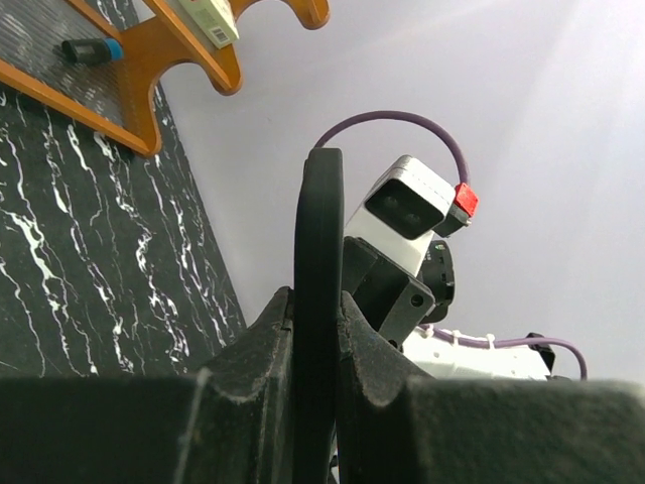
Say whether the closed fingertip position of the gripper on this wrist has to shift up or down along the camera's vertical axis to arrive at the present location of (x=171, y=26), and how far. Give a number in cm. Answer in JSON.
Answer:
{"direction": "up", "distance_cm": 23.4}

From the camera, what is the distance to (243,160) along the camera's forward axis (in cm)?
78.9

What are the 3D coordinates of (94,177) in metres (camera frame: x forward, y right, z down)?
(0.488, -0.257, -0.072)

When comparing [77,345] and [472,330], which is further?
[472,330]

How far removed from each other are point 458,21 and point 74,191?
624 millimetres

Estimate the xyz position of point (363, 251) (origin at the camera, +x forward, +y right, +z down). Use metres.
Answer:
(0.261, 0.024, 0.006)

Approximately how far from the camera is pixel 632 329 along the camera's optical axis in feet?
2.38

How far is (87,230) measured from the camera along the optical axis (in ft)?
1.48

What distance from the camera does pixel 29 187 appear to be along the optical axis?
39.2 cm

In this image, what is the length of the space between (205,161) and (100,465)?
801 mm

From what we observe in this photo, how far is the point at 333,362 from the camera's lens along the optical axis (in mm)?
112

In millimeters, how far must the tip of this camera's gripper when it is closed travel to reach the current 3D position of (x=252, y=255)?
666

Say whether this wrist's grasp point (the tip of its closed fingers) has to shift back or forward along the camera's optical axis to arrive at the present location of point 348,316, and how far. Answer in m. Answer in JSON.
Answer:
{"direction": "back", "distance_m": 0.036}

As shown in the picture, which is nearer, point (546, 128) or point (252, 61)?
point (546, 128)

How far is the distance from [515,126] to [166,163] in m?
0.56

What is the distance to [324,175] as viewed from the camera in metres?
0.12

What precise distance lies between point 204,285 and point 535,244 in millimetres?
546

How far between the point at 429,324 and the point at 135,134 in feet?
1.45

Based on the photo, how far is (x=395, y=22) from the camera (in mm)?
727

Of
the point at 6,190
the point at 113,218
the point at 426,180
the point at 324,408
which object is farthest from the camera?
the point at 113,218

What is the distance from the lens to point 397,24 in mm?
726

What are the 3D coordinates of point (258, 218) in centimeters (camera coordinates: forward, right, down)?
(79.6, -11.7, -4.3)

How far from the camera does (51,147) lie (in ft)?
1.43

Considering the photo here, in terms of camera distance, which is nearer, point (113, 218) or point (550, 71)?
point (113, 218)

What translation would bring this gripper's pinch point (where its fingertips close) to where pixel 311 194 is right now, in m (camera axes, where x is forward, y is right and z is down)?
(-0.034, 0.000, -0.032)

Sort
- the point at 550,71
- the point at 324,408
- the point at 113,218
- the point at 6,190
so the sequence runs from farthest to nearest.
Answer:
the point at 550,71 > the point at 113,218 > the point at 6,190 > the point at 324,408

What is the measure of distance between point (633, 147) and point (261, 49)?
0.63m
